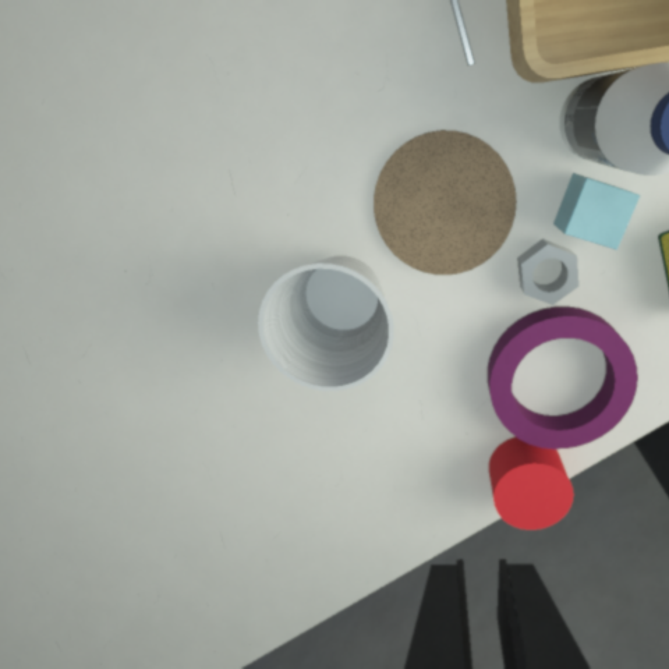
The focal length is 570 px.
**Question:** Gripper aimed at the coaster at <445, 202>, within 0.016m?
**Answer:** no

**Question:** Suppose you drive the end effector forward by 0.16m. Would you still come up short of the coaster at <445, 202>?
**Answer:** yes

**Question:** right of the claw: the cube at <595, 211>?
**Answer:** yes

